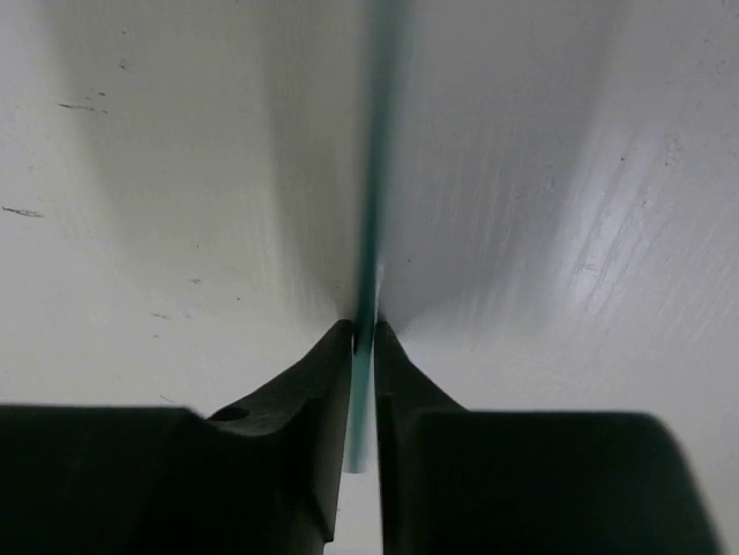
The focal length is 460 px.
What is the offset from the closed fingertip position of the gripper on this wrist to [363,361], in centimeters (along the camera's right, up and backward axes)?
(0.0, -1.0, -0.1)

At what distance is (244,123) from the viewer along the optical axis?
0.109 metres

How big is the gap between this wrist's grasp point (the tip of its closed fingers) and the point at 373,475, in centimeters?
7.8

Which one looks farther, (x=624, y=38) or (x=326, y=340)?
(x=326, y=340)

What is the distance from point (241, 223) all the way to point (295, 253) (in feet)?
0.055

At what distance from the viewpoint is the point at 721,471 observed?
16.7 cm

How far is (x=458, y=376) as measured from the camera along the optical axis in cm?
15.2

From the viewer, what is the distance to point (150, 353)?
6.34 inches

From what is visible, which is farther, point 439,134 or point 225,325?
point 225,325

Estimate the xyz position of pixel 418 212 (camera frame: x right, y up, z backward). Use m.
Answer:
(0.010, 0.016, -0.118)

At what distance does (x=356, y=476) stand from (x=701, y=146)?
0.554 ft

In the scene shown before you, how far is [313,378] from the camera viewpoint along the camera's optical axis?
3.72 inches

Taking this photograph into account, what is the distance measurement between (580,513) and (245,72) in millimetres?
105

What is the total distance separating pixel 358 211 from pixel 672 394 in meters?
0.119

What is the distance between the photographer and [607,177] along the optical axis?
10.8 centimetres

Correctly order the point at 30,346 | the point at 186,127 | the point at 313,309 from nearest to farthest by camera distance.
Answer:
1. the point at 186,127
2. the point at 313,309
3. the point at 30,346

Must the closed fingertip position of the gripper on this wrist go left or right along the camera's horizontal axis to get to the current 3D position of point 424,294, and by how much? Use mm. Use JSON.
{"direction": "right", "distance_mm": 19}

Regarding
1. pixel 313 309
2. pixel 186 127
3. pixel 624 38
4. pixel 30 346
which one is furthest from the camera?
pixel 30 346

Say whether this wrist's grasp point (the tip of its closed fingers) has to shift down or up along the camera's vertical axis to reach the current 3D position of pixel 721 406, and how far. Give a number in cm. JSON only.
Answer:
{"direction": "down", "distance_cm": 2.5}

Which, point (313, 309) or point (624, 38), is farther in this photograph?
point (313, 309)

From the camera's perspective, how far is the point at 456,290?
0.132 m

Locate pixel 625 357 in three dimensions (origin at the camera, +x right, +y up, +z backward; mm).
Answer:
(76, -26, -140)

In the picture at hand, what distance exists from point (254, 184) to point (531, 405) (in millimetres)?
116

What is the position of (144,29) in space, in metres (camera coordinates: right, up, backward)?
(-0.052, 0.054, -0.099)

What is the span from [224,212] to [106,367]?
0.090 meters

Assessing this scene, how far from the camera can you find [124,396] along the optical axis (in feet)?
0.581

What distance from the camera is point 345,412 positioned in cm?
13.3
